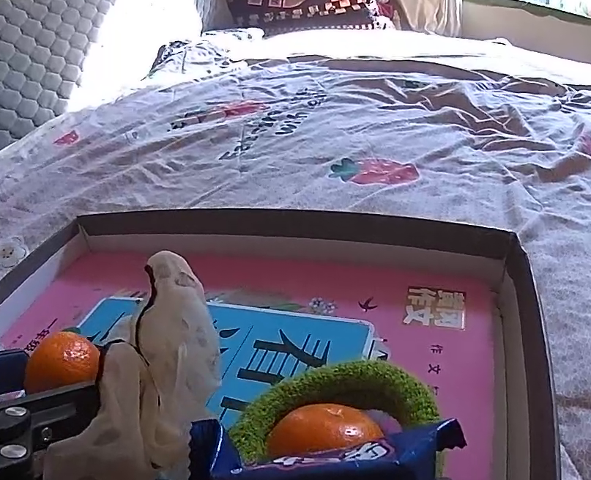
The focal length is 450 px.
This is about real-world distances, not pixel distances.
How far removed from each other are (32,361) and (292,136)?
0.366 m

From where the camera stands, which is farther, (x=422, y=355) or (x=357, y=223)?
(x=357, y=223)

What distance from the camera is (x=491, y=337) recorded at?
0.639 feet

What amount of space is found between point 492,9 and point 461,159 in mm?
2465

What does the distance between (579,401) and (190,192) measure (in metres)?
0.339

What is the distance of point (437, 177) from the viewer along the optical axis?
0.377 m

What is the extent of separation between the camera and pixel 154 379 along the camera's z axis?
0.125 metres

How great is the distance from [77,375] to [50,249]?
0.173 meters

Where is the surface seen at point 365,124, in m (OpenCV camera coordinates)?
(0.076, -0.133, 0.494)

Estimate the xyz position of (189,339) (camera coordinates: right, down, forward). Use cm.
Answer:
(-3.2, 2.9, 12.9)

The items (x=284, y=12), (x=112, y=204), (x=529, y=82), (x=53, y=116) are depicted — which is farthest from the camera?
(x=284, y=12)

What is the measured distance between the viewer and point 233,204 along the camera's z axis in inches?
14.38

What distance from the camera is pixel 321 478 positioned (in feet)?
0.296

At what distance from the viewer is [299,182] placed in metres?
0.382

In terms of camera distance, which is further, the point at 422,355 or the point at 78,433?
the point at 422,355

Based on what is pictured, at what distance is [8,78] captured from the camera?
787 millimetres

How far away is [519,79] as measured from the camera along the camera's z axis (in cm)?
68.8
